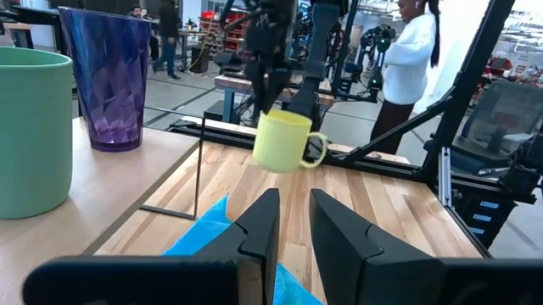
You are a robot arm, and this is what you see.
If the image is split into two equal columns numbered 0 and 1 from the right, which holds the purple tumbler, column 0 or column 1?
column 1
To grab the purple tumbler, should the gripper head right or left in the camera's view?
left
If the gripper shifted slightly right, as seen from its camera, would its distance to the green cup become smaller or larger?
larger
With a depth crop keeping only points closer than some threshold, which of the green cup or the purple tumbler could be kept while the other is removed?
the green cup
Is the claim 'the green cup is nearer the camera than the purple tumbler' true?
yes
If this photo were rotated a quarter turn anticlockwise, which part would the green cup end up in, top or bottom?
bottom
